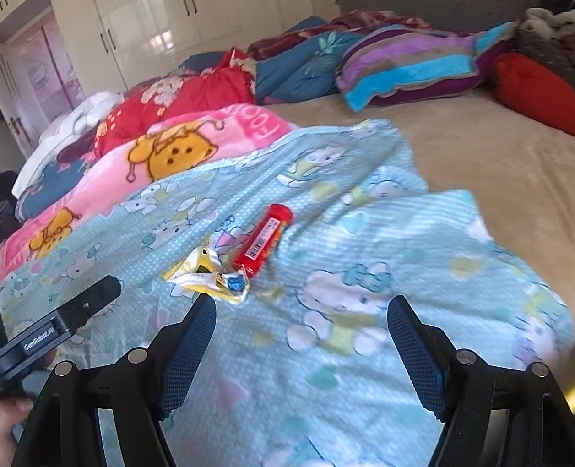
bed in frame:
Yes.
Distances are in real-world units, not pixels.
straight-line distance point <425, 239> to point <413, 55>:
20.0 inches.
